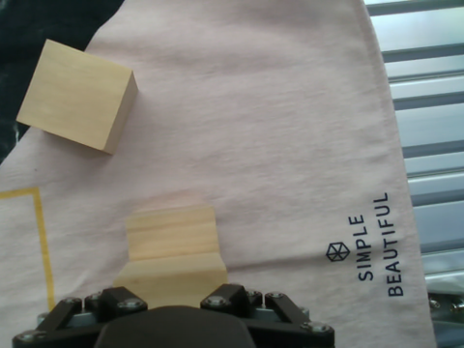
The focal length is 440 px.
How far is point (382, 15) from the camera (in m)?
0.36
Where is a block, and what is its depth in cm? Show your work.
Position in the image: (83, 88)
Opposite edges: (65, 137), (94, 56)
Span in pixels = √((94 − 65)² + (137 − 56)²) = 86 px
Real span ≈ 5.7 cm
Distance from the camera = focal length × real span ÷ span in pixels = 440 × 5.7 ÷ 86 = 29.2 cm
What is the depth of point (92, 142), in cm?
28.9
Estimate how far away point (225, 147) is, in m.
0.35
